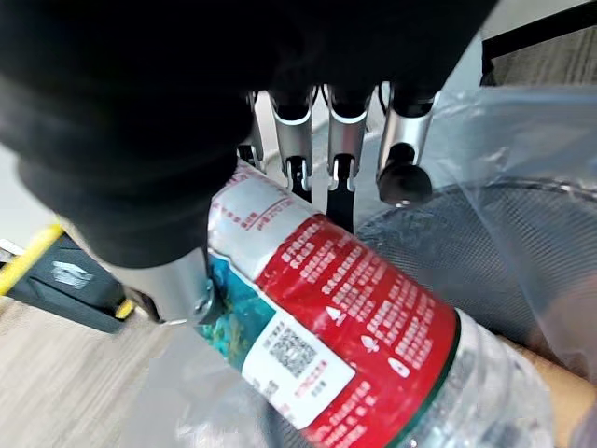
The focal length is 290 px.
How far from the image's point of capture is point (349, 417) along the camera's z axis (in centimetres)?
8.7

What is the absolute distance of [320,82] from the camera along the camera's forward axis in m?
0.069

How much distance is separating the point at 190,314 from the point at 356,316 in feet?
0.172

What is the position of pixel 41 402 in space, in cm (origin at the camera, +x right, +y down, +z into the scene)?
(-67.4, 45.4, 79.4)

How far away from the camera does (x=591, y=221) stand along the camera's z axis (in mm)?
149

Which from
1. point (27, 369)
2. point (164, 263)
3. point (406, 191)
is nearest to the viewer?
point (164, 263)

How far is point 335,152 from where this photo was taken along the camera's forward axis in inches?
5.43

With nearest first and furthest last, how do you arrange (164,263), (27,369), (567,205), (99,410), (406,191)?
(164,263)
(406,191)
(567,205)
(99,410)
(27,369)

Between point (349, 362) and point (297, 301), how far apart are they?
2.3 cm

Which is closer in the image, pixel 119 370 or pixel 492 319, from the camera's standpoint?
pixel 492 319

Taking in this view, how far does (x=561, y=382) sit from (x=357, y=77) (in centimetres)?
14.9

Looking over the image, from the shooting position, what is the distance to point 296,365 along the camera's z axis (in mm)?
91

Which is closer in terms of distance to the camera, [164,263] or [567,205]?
[164,263]

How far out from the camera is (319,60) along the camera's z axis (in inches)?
2.31

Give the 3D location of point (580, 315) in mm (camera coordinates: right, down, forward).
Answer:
(158, 42, 156)

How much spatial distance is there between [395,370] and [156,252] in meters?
0.073

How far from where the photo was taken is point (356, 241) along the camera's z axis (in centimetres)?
10.5

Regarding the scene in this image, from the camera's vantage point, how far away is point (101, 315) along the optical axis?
3.050 feet

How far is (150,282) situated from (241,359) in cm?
4.2

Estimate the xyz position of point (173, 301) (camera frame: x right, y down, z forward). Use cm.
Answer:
(-3.4, 1.9, 8.8)

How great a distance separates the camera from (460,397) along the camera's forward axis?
0.085 meters

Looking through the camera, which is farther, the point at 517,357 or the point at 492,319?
the point at 492,319

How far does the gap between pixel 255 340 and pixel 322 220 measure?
46 millimetres
